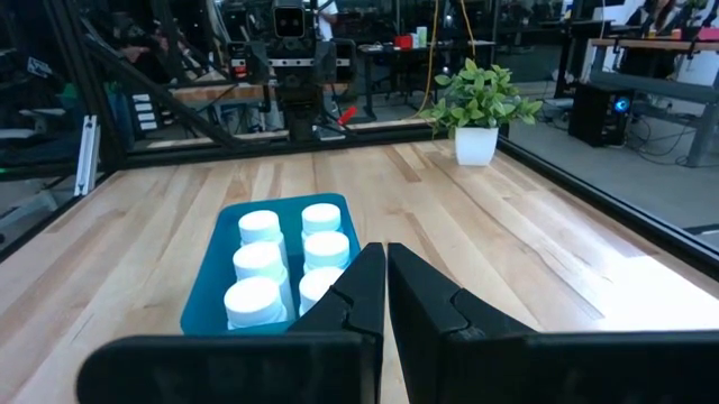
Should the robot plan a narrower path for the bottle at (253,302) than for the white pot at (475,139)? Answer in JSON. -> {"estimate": "yes"}
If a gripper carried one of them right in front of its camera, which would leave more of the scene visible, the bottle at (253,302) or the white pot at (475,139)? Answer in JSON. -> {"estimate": "the bottle"}
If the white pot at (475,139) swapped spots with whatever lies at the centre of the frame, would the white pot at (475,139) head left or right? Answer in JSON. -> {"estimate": "left"}
